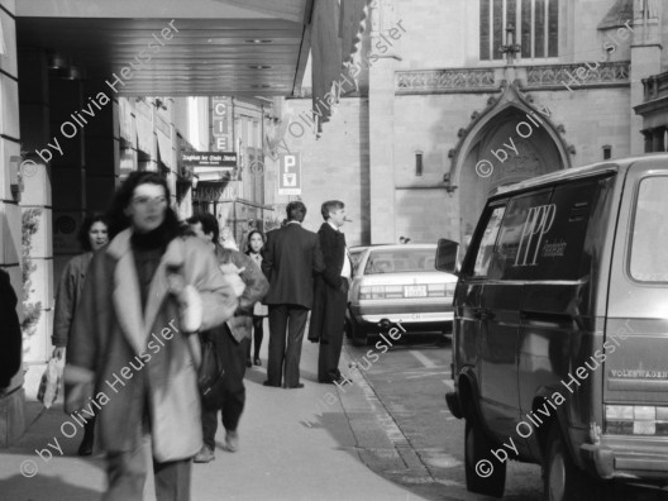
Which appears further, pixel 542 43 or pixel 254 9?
pixel 542 43

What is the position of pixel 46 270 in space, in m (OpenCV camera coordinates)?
(-3.22, 0.22, 13.71)

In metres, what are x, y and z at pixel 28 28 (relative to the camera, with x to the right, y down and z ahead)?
(-3.04, -2.21, 12.17)

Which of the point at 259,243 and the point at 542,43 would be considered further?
the point at 542,43

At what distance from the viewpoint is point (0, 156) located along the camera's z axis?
9841mm

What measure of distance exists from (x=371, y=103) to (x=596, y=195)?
154ft

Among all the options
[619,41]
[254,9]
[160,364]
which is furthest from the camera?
[619,41]

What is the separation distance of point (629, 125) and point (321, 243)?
1550 inches

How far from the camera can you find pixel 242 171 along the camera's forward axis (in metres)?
50.5

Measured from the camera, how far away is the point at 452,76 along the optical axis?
52.1m

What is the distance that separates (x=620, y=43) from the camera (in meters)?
51.2

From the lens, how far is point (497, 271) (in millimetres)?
7387

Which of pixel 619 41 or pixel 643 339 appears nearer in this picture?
pixel 643 339

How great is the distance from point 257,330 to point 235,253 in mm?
7344

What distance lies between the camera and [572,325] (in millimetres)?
5790

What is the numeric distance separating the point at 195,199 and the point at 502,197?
32.0m

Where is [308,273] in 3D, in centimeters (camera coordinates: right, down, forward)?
(-28, 26, 1344)

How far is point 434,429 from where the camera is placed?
35.5 ft

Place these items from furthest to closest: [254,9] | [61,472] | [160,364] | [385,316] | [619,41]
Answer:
1. [619,41]
2. [385,316]
3. [254,9]
4. [61,472]
5. [160,364]

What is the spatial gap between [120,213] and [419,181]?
47610 mm

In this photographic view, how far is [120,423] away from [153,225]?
88cm

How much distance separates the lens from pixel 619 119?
5099 centimetres

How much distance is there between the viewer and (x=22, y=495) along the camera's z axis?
302 inches
